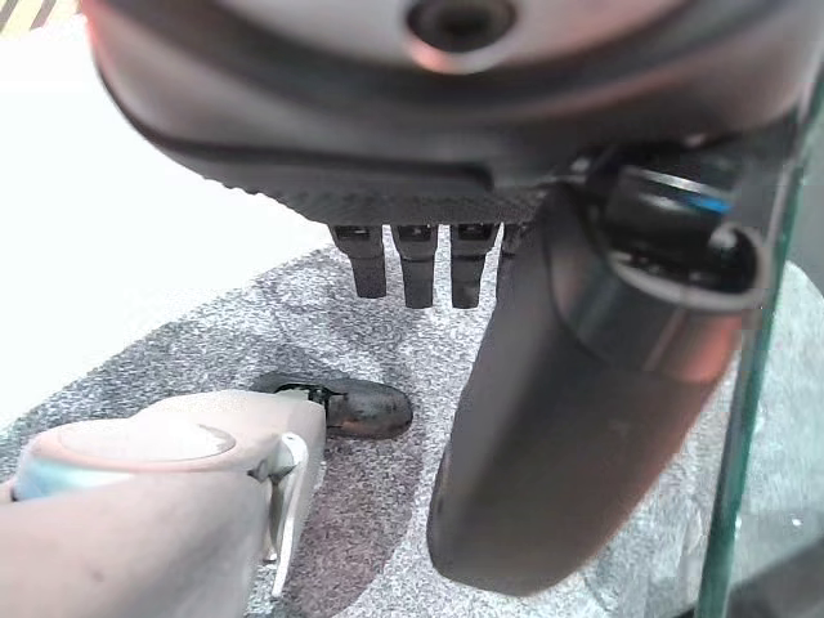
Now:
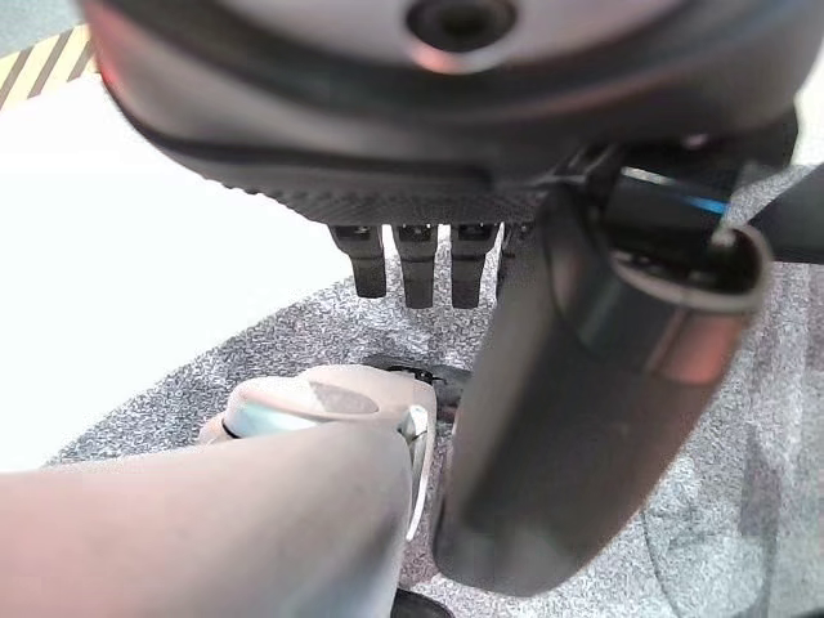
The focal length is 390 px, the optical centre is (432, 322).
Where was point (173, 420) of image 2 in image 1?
hidden
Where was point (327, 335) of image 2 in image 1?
[210, 356]
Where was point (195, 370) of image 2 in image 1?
[49, 410]
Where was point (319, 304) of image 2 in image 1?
[199, 322]
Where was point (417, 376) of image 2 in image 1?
[311, 394]
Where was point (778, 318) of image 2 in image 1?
hidden
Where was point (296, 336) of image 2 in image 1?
[172, 361]
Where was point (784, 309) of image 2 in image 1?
hidden
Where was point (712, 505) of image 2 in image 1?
hidden
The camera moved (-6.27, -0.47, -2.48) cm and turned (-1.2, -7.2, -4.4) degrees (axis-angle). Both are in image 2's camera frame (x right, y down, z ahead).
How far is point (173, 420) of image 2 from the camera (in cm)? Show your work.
Match in image 1: hidden, so can't triangulate
Depth ≈ 48.1 cm
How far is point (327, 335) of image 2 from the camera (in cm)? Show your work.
Match in image 1: (210, 356)
Lens distortion: small
Corrected for the turn = (210, 356) rotated by (1.2, 7.2, 4.4) degrees = (270, 332)
Disparity in x = 270 - 327 = -57 px
Pixels from centre = 270 - 432 = -162 px
Depth = (focal length · move right - pixels from centre · move ahead) / disparity = (390 · (-6.27) - (-162) · (-2.48)) / (-57) = (-2445.3 - 401.76) / (-57) = -2847.06 / (-57) = 49.9 cm
